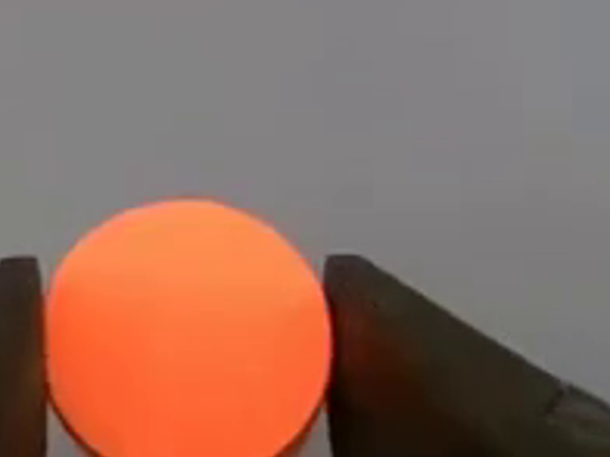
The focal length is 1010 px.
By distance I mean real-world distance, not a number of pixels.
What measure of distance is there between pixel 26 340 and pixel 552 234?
0.331 ft

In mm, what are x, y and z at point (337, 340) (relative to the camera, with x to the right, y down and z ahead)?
(2, 10, 98)

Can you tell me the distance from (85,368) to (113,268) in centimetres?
1.0

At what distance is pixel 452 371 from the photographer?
8.2 centimetres

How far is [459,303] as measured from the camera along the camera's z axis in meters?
0.160

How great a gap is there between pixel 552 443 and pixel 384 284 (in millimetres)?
32

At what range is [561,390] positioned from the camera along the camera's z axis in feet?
0.264

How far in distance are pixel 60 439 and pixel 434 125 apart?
0.076 metres

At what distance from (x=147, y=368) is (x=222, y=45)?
89 millimetres

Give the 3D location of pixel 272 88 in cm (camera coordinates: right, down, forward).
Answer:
(-0.6, -2.3, 16.8)

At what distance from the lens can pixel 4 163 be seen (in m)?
0.160

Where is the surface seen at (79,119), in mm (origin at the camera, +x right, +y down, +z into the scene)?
(-37, -18, 164)

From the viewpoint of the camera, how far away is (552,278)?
0.532 feet

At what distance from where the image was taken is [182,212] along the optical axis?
101 millimetres

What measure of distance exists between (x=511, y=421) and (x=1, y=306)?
0.140 feet

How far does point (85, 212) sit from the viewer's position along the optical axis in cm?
15.9

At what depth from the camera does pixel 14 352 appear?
3.12 inches

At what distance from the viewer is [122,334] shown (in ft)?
0.308
